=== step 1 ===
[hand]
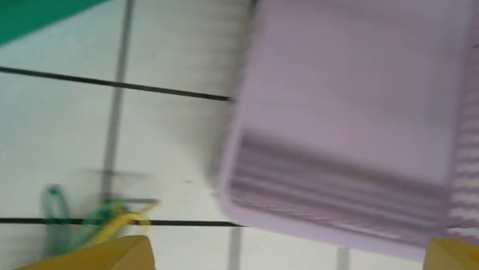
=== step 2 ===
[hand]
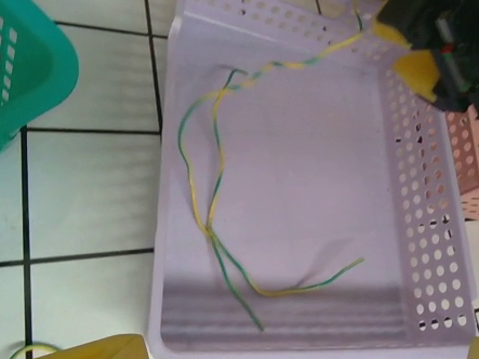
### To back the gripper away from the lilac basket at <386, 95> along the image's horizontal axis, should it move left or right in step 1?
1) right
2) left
2) left

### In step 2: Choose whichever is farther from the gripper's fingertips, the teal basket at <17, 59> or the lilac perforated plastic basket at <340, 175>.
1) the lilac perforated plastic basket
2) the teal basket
1) the lilac perforated plastic basket

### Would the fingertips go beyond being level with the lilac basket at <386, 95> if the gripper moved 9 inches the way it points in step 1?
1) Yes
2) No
2) No

